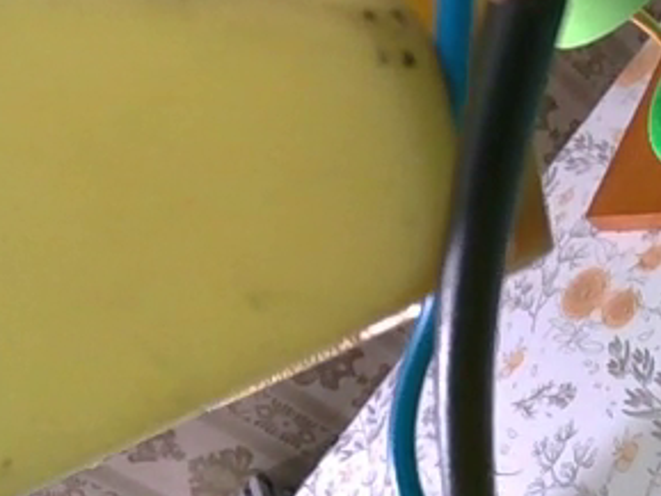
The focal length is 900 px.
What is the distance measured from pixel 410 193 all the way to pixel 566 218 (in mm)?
632

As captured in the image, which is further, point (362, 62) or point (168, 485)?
point (168, 485)

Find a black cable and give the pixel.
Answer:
(474, 275)

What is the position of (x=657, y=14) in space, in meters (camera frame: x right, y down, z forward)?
(0.296, -0.213, 0.776)

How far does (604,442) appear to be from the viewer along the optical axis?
0.493 meters

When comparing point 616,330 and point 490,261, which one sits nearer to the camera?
point 490,261

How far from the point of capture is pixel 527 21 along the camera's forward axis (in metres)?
0.041

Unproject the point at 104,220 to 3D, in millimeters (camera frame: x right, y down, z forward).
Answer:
(-11, -1, 46)

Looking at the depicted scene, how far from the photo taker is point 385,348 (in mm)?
812

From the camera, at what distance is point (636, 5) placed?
1.283ft

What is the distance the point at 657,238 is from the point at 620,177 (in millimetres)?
59

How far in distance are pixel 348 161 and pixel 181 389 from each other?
0.015m

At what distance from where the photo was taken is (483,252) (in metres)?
0.043

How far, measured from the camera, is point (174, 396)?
0.048 meters

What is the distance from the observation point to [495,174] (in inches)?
1.62

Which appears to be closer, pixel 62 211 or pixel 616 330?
pixel 62 211

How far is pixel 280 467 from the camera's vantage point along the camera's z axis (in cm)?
82.1
